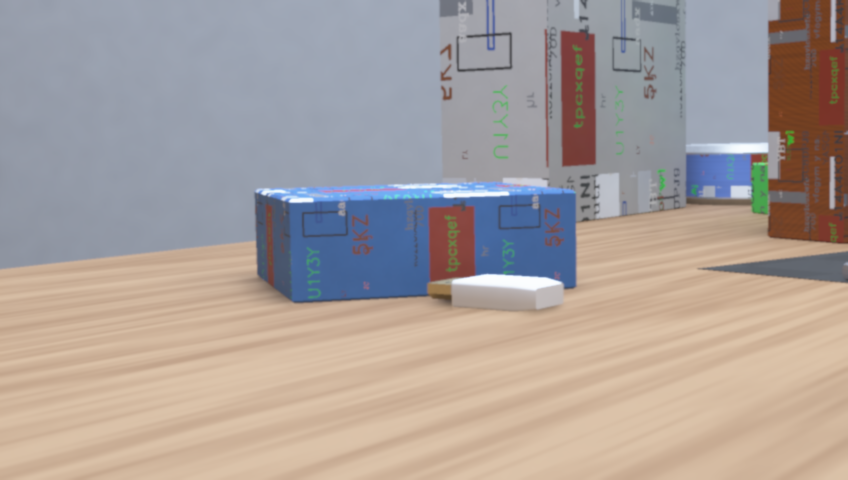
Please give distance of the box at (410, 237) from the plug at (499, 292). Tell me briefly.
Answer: Best guess: 1.6 inches.
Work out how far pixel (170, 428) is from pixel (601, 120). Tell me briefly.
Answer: Roughly 18.8 inches in a straight line.
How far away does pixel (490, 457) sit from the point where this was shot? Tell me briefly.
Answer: About 7.2 inches.
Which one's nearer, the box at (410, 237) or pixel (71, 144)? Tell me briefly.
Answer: The box at (410, 237), by the look of it.
